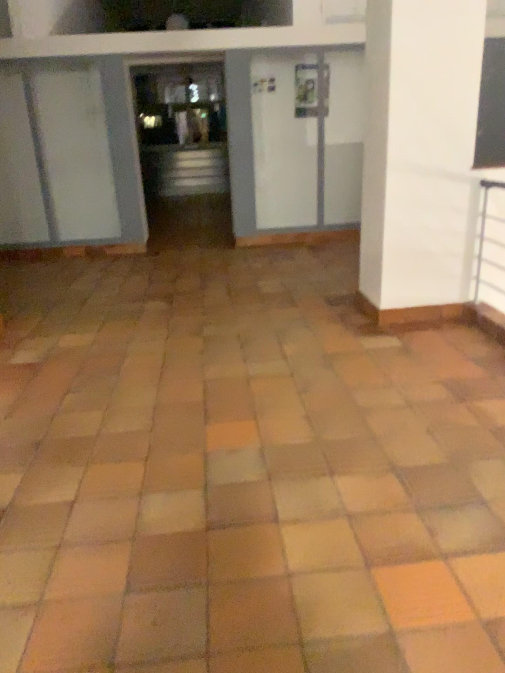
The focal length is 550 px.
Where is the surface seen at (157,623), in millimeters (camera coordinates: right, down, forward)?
(-271, 853, 1602)

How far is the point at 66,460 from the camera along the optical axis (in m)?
2.45

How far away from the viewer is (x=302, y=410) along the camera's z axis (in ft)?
9.16

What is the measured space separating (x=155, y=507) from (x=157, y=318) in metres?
2.32

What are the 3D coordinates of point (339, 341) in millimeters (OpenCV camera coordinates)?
(582, 84, 3660)

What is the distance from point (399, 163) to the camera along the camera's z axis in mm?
3547

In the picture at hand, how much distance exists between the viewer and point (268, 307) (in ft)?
14.4

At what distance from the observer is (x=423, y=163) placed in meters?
3.55

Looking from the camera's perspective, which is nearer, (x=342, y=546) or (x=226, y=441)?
(x=342, y=546)

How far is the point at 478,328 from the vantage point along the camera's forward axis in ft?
12.4

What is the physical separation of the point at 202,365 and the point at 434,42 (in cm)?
239

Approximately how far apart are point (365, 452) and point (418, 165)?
204 centimetres

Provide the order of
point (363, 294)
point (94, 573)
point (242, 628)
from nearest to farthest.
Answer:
point (242, 628), point (94, 573), point (363, 294)

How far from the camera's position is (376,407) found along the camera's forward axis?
2.79m

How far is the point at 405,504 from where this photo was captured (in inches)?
81.0

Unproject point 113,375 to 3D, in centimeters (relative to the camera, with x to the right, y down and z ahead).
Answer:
(-82, 28, 329)

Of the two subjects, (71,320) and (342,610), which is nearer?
(342,610)

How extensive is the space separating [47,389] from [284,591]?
6.57ft

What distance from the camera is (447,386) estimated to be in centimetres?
297

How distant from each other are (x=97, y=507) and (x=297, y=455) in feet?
2.80

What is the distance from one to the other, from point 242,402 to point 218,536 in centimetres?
102

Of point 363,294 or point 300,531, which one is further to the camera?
point 363,294

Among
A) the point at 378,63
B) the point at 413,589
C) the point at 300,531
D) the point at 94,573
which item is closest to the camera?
the point at 413,589
